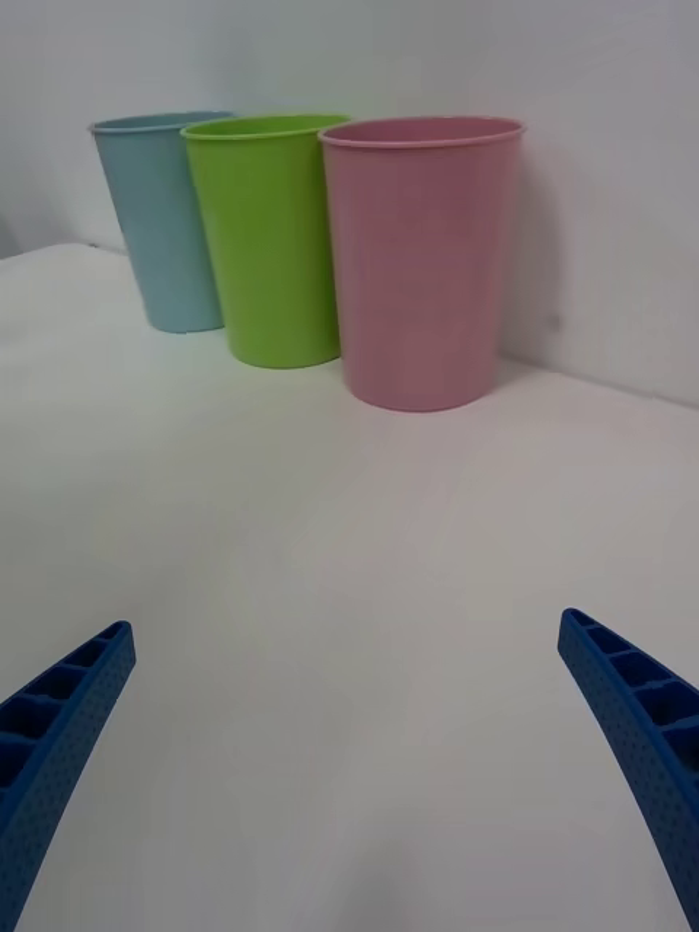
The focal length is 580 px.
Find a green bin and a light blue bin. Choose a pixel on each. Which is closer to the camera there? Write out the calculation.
Green bin: at (268, 239), depth ≈ 53.2 cm
Light blue bin: at (162, 219), depth ≈ 62.3 cm
Comparison: 53.2 < 62.3
Answer: green bin
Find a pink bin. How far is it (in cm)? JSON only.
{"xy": [424, 262], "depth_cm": 44.6}
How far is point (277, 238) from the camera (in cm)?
53.1
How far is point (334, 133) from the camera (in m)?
0.489
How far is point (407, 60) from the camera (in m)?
0.527
